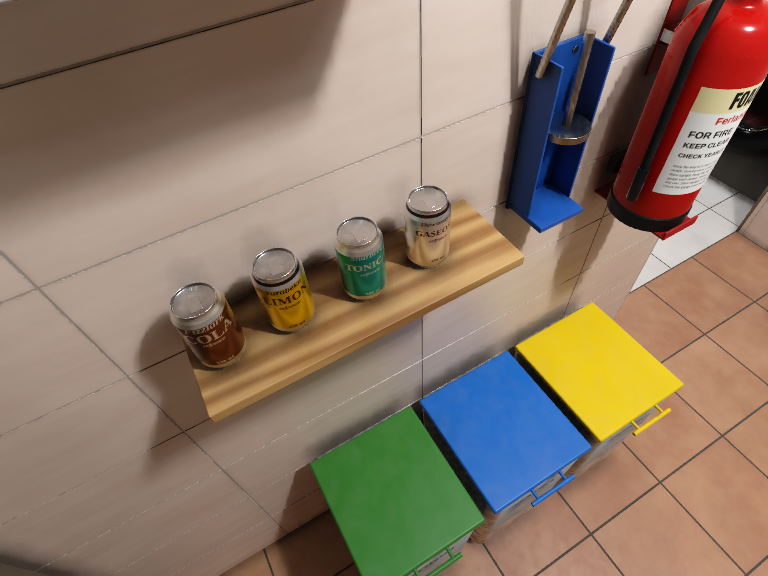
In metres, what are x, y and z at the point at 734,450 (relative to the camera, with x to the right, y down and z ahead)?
(1.175, 0.545, 1.570)

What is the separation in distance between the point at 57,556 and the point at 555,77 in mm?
1225

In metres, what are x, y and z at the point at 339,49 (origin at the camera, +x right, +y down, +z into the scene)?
(-0.049, -0.265, 0.520)

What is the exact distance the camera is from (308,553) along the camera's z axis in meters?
1.462

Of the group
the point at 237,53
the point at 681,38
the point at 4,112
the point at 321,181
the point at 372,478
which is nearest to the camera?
the point at 4,112

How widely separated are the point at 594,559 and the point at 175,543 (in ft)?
3.876

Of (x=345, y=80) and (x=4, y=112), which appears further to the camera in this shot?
(x=345, y=80)

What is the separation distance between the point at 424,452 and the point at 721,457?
1.131 m

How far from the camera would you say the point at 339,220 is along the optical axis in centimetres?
69.4

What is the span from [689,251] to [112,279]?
2.324 meters

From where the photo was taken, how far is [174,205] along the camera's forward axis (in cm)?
54.5

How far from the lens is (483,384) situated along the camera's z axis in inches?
47.89

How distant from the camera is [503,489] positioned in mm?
1052

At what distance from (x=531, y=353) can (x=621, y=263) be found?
16.28 inches

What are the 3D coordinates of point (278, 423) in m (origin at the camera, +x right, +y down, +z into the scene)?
(-0.226, 0.290, 1.002)

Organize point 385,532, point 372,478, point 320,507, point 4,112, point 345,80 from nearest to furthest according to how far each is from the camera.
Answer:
point 4,112 → point 345,80 → point 385,532 → point 372,478 → point 320,507

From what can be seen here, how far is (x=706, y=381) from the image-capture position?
1.730 metres

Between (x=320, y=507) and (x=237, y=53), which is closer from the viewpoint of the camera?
(x=237, y=53)

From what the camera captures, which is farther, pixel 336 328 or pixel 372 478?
pixel 372 478

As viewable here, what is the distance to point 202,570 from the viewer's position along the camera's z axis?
1.343 metres

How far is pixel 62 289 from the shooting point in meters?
0.545

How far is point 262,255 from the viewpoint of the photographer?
0.597 metres

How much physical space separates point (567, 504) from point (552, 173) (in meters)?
1.138
